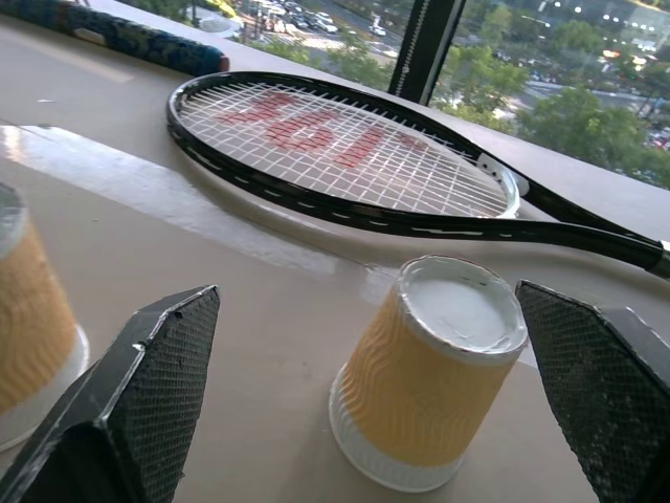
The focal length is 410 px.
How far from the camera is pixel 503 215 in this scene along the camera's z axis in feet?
0.911

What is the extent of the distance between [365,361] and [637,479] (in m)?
0.081

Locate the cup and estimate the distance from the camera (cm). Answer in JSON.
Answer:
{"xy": [428, 373], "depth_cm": 11.8}

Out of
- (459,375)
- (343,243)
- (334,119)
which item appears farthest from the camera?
(334,119)

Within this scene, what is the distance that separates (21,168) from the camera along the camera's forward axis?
0.799 feet

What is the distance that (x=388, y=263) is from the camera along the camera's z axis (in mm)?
236

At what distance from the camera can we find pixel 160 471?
0.068 m

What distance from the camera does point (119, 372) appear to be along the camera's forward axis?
0.063m

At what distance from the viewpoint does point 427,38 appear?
77.2 centimetres

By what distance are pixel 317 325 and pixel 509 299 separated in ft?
0.293

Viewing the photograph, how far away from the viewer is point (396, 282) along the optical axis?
13.0cm

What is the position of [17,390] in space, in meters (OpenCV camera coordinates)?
(-0.092, 0.041, 0.120)

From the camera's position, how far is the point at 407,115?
1.263 ft

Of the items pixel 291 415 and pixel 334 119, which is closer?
pixel 291 415

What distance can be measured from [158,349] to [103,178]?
21.7 centimetres

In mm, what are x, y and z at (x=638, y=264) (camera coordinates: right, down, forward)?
(204, 9, 270)

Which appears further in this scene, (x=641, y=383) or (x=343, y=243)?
(x=343, y=243)

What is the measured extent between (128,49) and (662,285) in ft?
1.580
